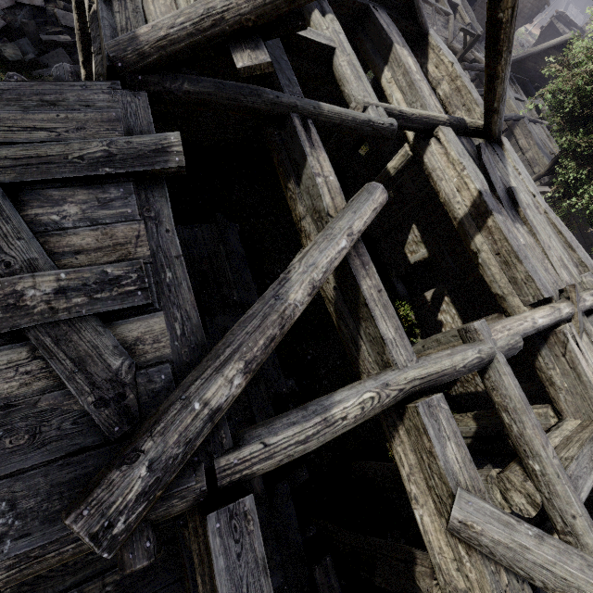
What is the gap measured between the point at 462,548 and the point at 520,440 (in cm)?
173

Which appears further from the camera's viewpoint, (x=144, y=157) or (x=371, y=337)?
(x=371, y=337)

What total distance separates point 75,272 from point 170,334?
96 centimetres

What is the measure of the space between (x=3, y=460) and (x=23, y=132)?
122 inches

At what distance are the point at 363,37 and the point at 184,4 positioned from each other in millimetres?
6378

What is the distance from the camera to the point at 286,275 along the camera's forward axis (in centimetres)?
312

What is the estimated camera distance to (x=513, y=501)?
425 centimetres

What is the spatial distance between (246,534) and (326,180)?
430 cm

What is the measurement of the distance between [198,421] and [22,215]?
2570 millimetres

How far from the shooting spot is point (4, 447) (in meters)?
2.16

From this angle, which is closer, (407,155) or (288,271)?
(288,271)

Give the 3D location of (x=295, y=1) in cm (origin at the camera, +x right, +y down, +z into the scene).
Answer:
(-2, -357, 359)

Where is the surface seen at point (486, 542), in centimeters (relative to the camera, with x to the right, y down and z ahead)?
(179, 232, 279)

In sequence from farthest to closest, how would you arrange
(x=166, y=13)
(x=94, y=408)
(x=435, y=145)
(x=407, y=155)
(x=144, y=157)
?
(x=407, y=155) > (x=435, y=145) > (x=166, y=13) > (x=144, y=157) > (x=94, y=408)

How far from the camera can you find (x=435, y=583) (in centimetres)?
360

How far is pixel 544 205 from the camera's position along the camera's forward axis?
7.34 m

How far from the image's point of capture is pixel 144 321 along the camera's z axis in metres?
2.69

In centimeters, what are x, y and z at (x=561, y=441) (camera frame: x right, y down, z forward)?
(425, 232, 475)

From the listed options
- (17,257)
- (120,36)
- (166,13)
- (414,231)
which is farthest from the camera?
(414,231)

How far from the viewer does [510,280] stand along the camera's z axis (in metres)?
6.00

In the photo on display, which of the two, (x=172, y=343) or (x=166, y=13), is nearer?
(x=172, y=343)

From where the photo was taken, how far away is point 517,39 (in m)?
52.7

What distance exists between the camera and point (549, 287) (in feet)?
18.8
